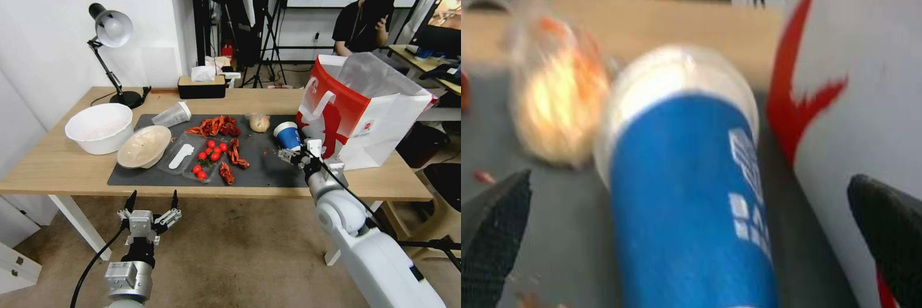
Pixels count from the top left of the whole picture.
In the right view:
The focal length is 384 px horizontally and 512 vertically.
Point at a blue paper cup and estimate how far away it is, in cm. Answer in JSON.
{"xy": [695, 229], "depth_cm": 14.9}
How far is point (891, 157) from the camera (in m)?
0.154
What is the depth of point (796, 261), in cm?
22.2
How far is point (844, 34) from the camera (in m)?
0.186
